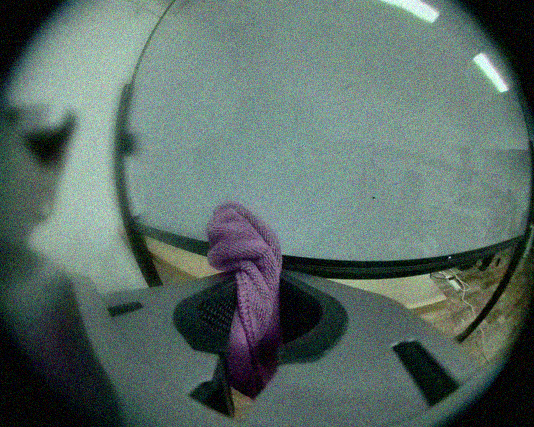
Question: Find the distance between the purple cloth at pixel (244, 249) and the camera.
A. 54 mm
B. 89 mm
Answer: B

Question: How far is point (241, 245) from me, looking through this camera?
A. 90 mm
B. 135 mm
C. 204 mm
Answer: A

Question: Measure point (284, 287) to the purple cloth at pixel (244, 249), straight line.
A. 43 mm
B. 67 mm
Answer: A

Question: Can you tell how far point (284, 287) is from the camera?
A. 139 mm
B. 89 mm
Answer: B

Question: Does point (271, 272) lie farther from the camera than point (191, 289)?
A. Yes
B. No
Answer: A

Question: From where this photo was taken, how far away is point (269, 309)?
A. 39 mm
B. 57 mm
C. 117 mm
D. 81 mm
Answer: D

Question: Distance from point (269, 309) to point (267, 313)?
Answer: 4 mm

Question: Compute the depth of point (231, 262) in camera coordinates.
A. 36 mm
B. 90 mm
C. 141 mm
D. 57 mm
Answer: B

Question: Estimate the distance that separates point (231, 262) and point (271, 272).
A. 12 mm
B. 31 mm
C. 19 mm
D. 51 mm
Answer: B

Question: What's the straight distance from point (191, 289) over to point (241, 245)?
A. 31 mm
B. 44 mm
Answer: B

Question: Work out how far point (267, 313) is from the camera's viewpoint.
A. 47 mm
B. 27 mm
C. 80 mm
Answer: C

